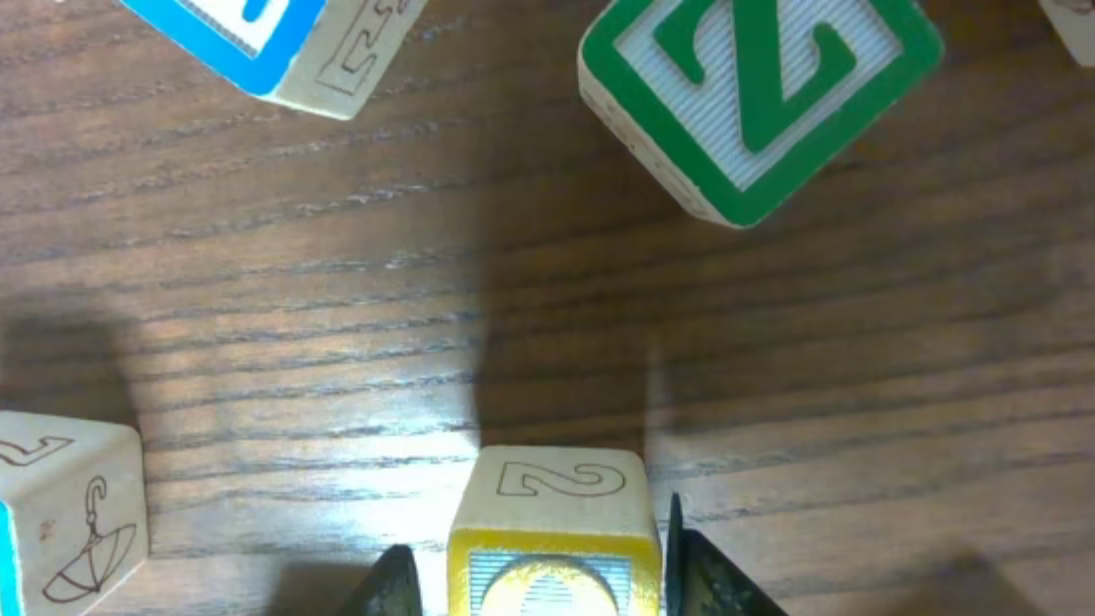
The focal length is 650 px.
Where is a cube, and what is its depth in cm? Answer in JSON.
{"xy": [551, 541], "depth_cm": 8.8}
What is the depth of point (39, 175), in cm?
11.2
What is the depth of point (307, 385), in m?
0.12
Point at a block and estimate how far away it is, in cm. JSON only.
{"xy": [23, 539], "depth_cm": 9.8}
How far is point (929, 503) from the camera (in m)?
0.12
